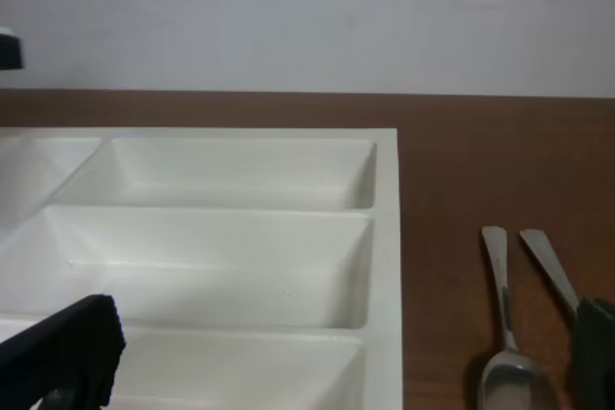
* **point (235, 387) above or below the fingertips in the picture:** Below.
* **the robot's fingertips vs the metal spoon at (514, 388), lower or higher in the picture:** Higher.
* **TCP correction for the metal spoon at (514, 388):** Right by 9.5cm / down by 15.7cm.
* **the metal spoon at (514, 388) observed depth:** 25.8cm.
